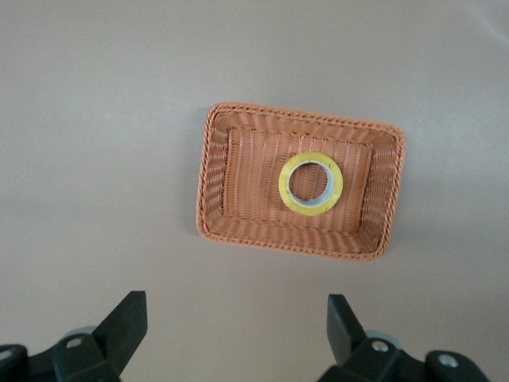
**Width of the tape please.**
Around 112 mm

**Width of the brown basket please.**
Around 246 mm

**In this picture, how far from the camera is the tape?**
Around 553 mm

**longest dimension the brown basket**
Around 345 mm

